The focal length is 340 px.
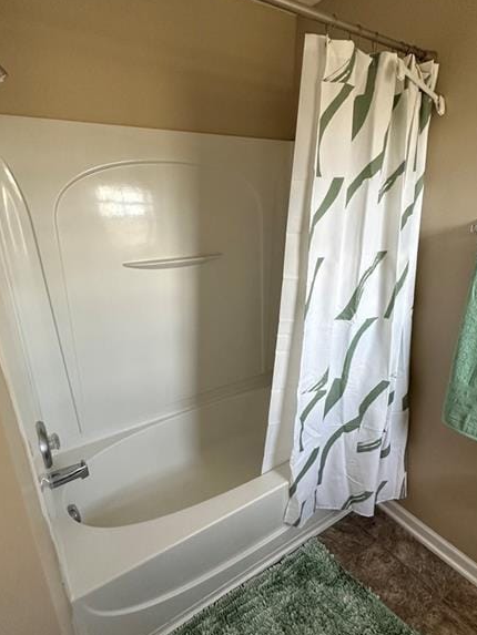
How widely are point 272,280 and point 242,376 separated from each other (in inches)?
23.7

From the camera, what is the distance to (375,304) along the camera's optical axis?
1297mm

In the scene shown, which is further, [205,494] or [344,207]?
[205,494]

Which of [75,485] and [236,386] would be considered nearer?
[75,485]

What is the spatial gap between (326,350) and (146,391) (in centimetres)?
97

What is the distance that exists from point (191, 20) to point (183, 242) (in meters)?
0.94

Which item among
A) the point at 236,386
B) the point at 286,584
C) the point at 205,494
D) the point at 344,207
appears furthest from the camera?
the point at 236,386

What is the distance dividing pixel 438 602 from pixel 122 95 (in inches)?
93.5

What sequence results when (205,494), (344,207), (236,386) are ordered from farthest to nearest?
1. (236,386)
2. (205,494)
3. (344,207)

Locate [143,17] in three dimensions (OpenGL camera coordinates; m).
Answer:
(-0.39, 1.23, -1.41)

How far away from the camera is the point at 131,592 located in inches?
41.2

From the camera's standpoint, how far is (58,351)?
1.47m

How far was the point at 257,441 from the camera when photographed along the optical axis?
80.7 inches

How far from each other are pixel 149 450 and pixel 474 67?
6.66 feet

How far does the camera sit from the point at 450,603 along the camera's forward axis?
1.32 meters

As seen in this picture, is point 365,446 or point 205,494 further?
point 205,494

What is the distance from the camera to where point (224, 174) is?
5.67 feet

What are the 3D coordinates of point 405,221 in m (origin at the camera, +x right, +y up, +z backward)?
(0.60, 0.35, -1.26)

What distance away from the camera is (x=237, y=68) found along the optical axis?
5.49 ft

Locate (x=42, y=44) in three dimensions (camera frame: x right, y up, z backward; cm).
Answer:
(-72, 100, -125)

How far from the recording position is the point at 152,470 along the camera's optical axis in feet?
5.79

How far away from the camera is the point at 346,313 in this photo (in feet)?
4.12

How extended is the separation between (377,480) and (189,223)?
143 centimetres
